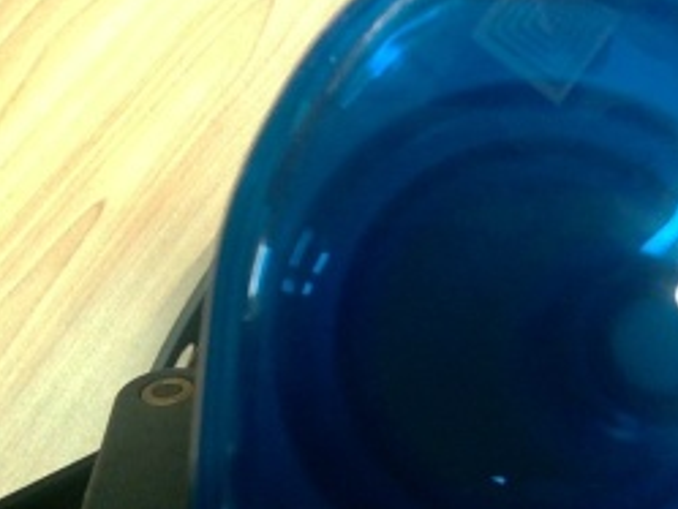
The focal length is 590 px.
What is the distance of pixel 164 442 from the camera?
7.0cm

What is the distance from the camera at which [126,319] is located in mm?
196

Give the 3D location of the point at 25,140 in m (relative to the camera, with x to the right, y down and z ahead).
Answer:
(-0.109, -0.040, 0.210)

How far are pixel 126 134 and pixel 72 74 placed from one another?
3.1cm

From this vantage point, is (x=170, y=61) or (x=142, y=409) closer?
(x=142, y=409)

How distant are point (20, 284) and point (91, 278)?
2.4 centimetres

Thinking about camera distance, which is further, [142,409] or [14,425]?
[14,425]

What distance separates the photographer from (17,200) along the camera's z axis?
0.205 metres

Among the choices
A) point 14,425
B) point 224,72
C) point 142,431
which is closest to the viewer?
point 142,431

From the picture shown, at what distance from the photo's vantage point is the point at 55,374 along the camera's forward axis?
19.2cm

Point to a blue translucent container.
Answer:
(540,303)

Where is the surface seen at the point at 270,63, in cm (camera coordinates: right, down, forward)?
(-2.4, -6.9, 21.6)

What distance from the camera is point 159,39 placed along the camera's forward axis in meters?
0.219

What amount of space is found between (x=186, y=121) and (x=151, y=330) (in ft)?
0.244

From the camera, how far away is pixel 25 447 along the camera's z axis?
18.7 centimetres

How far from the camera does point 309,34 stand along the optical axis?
21.8cm

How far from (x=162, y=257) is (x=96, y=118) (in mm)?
57

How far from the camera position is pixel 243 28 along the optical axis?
219 millimetres
